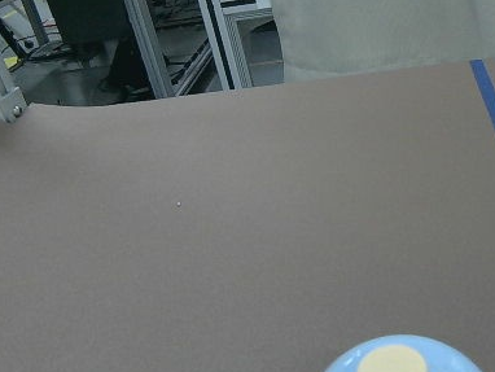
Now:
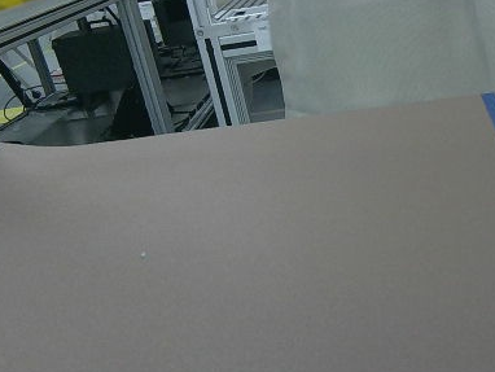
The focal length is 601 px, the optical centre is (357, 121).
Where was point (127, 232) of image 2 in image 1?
[161, 185]
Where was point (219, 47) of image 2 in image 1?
[219, 4]
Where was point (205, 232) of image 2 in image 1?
[229, 185]
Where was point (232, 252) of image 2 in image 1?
[255, 202]
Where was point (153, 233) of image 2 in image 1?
[184, 187]
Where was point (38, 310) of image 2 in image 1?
[93, 251]
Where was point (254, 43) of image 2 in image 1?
[253, 0]
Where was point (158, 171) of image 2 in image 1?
[181, 131]
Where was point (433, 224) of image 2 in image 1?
[426, 179]
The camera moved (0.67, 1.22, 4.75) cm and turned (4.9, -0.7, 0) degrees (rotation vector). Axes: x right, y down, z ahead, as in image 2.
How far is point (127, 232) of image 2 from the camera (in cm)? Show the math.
Same point in image 1: (161, 185)
Lens distortion: small
Corrected for the turn = (161, 185) rotated by (-4.9, 0.7, 0) degrees = (167, 237)
Parallax in x = 167 - 127 = 40 px
Pixels from centre = 167 - 357 = -190 px
Depth = (focal length * move right - pixels from centre * move ahead) / parallax = (601 * 0.67 - (-190) * 4.75) / 40 = (402.67 - (-902.5)) / 40 = 1305.17 / 40 = 32.6 cm
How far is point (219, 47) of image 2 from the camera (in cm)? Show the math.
Same point in image 1: (219, 4)
Lens distortion: small
Corrected for the turn = (219, 4) rotated by (-4.9, 0.7, 0) degrees = (228, 57)
Parallax in y = 57 - 47 = 10 px
Pixels from centre = 57 - 121 = -64 px
Depth = (focal length * move down - pixels from centre * move ahead) / parallax = (601 * 1.22 - (-64) * 4.75) / 10 = (733.22 - (-304)) / 10 = 1037.22 / 10 = 103.7 cm
